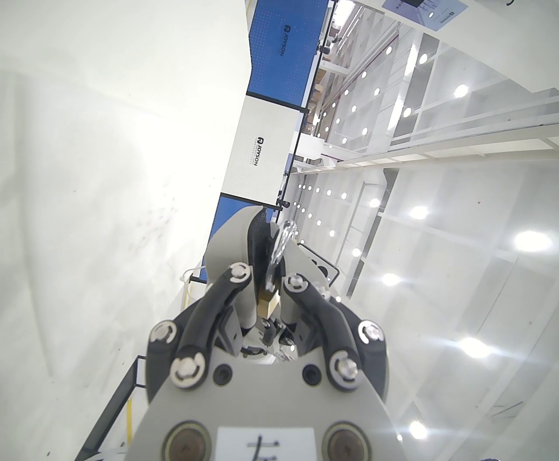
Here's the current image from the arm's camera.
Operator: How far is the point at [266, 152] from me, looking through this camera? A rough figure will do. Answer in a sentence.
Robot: The point at [266, 152] lies at roughly 2.8 m from the camera.
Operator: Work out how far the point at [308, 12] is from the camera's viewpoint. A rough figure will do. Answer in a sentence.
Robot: Measured from the camera, the point at [308, 12] is 2.4 m away.
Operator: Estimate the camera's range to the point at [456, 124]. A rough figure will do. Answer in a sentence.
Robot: The camera depth at the point at [456, 124] is 4.8 m.
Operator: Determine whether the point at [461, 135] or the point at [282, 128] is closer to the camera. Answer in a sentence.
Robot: Comparing the point at [461, 135] with the point at [282, 128], the nearer to the camera is the point at [282, 128].
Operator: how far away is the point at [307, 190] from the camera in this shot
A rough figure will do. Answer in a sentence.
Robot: From the viewpoint of this photo, the point at [307, 190] is 11.9 m away.
